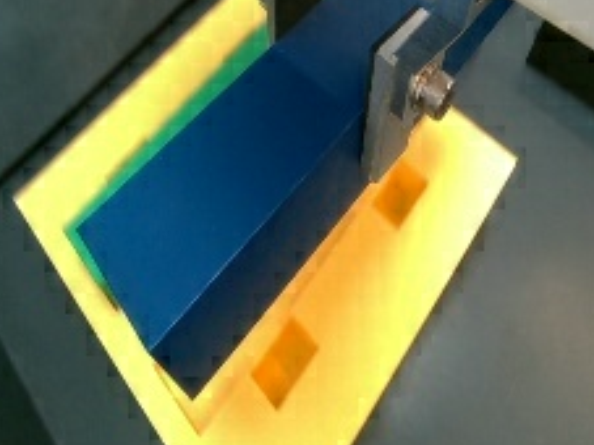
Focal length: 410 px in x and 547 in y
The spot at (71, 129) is 0 millimetres above the work surface.
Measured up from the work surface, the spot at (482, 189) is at 54 millimetres.
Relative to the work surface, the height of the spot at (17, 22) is 56 millimetres.
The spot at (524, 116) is 0 millimetres above the work surface.
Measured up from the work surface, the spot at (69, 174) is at 53 millimetres.
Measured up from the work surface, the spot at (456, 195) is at 54 millimetres.
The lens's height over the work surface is 276 millimetres.
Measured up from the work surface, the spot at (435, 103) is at 183 millimetres.
